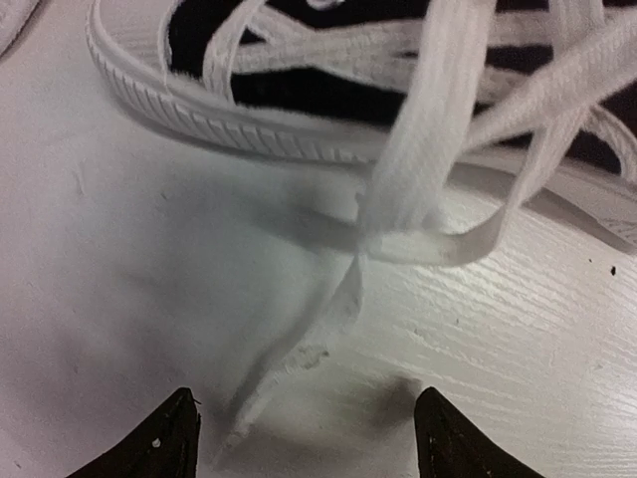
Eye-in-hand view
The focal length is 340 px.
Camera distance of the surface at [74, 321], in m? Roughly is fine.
0.10

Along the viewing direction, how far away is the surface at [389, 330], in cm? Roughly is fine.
10

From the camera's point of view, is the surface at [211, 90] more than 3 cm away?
yes

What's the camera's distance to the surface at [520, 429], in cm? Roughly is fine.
9

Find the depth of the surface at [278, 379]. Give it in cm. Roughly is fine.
10

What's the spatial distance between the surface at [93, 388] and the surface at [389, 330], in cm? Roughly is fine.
11

